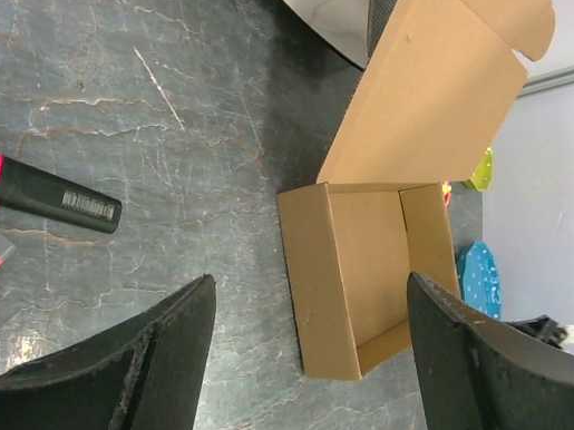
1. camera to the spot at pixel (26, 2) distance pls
Roughly 11.2 inches from the viewpoint.
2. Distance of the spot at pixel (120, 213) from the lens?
It's 12.2 inches away.
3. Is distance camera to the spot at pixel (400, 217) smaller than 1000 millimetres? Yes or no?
yes
